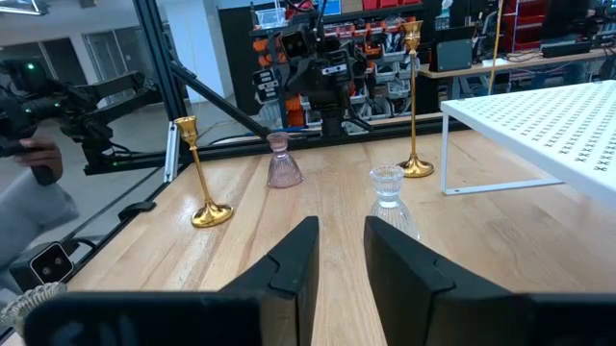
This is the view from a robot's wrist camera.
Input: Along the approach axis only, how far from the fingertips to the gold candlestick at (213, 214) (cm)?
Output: 33.3 centimeters
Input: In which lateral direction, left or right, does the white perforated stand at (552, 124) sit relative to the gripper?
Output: right
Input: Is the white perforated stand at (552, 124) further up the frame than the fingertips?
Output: yes
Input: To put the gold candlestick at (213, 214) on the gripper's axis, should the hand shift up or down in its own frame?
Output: down
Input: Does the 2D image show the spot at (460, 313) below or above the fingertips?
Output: below
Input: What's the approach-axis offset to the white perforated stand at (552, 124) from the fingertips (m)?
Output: 0.185 meters
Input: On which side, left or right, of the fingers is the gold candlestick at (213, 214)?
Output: left
